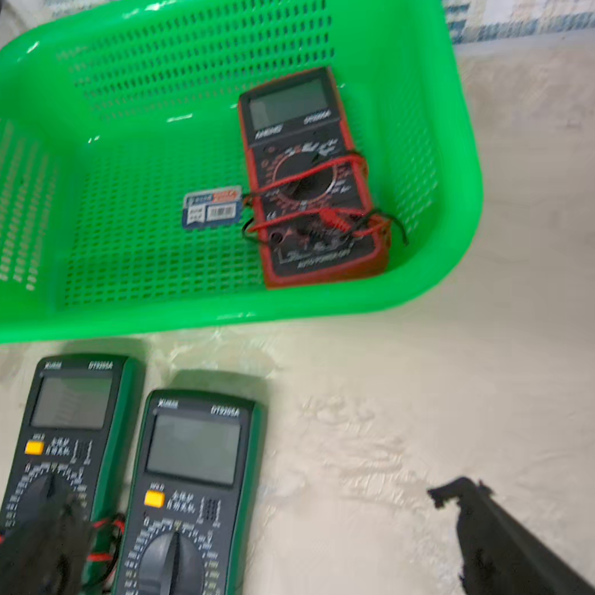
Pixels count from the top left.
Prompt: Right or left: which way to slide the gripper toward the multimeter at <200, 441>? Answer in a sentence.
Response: For the multimeter at <200, 441>, it's left.

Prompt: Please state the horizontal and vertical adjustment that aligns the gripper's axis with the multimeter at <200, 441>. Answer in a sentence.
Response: It's 0.047 metres left and 0.111 metres down in the gripper's frame.

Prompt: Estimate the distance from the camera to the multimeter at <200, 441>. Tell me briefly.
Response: About 0.261 metres.

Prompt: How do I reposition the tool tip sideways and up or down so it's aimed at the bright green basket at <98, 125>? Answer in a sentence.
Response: Adjust 0.181 metres left and 0.057 metres up.

